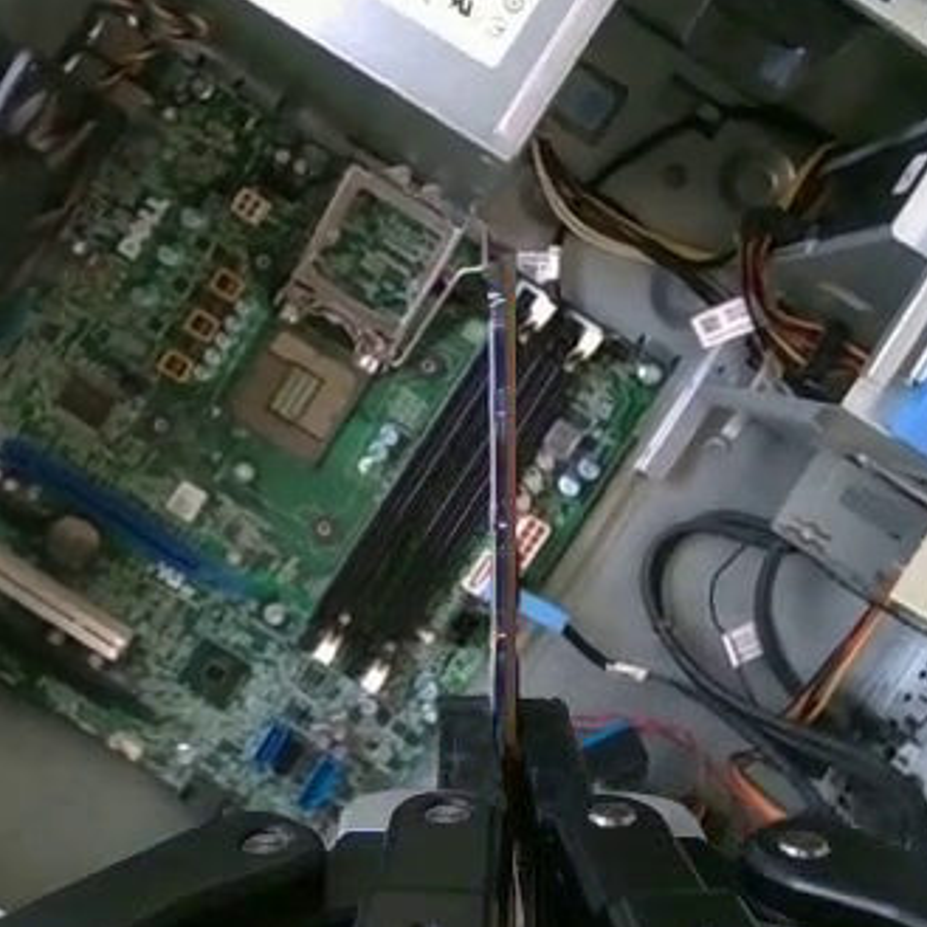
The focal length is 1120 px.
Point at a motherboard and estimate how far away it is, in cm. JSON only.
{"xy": [184, 502], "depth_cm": 43.4}
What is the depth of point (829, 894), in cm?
10.0
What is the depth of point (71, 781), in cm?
40.6
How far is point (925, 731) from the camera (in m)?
0.417
